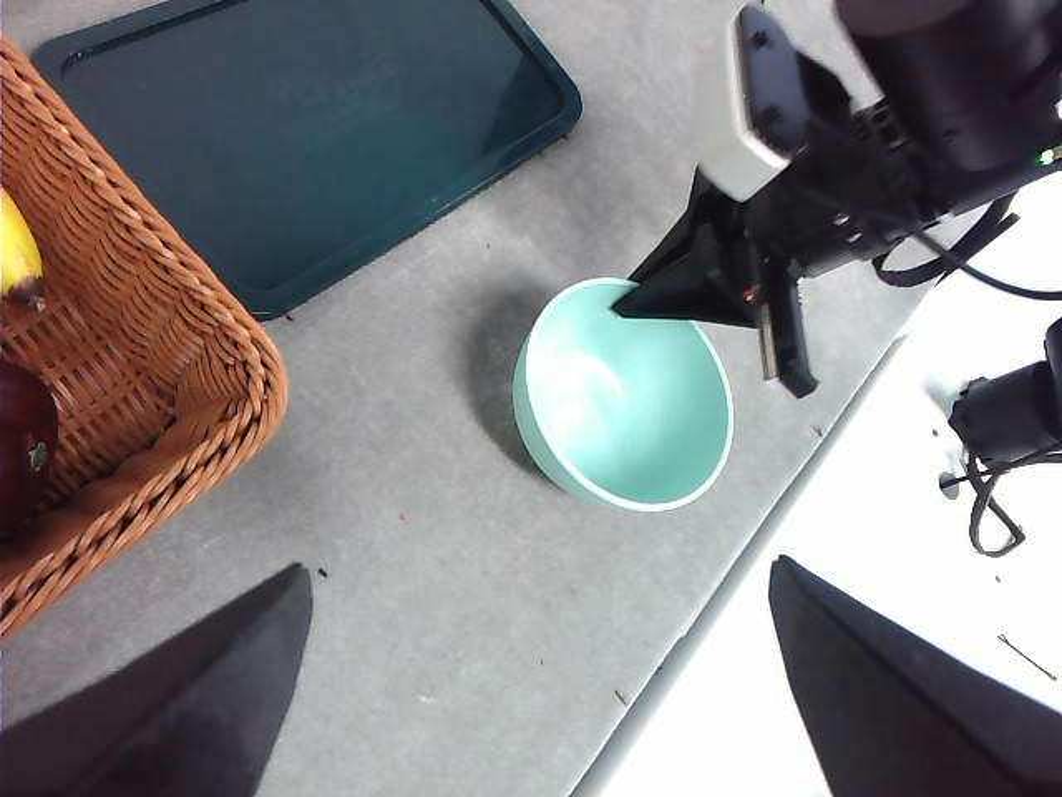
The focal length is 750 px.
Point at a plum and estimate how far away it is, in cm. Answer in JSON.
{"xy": [20, 445], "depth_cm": 26.6}
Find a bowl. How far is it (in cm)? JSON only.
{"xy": [623, 394], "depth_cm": 42.9}
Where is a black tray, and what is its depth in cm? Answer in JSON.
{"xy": [317, 135], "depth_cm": 39.9}
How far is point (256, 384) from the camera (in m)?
0.287
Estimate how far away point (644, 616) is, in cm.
39.5
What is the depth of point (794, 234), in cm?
31.6
